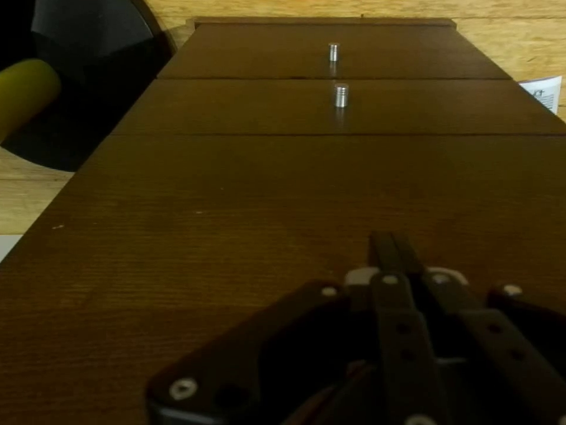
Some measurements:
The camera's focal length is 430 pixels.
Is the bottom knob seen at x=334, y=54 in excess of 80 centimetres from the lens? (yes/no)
no

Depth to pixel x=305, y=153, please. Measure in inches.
11.7 inches

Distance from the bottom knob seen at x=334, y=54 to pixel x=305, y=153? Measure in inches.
8.4 inches

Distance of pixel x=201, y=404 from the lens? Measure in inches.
3.3 inches

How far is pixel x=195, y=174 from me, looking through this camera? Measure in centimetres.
27.6 centimetres

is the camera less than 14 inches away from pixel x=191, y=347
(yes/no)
yes

